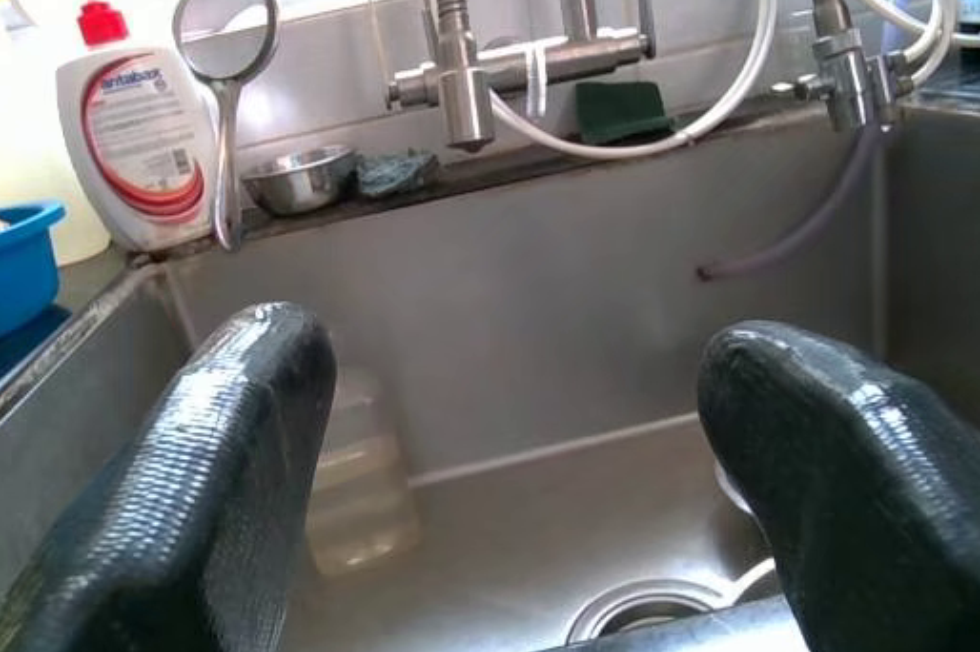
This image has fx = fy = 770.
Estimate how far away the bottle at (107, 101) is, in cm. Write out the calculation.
Real size ≈ 8.7 cm
Edges: (60, 116), (191, 77)
Size in the image = √((191 - 60)² + (116 - 77)²) = 137 px
Distance from the camera = focal length · real size / size in the image = 770 · 8.7 / 137 = 48.9 cm
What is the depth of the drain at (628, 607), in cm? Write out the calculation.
Real size ≈ 8.3 cm
Edges: (574, 620), (709, 588)
Size in the image = √((709 - 574)² + (620 - 588)²) = 139 px
Distance from the camera = focal length · real size / size in the image = 770 · 8.3 / 139 = 46.0 cm
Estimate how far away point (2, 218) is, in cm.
46.6
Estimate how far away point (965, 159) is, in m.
0.468
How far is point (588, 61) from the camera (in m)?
0.525
